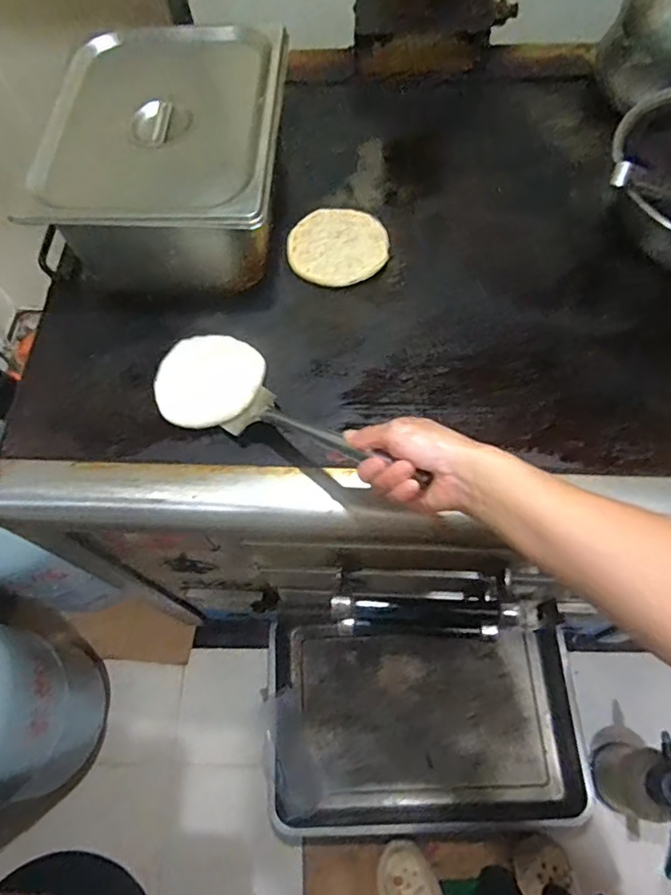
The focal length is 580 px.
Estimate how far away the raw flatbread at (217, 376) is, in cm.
65.9
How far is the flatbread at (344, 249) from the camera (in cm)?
73.5
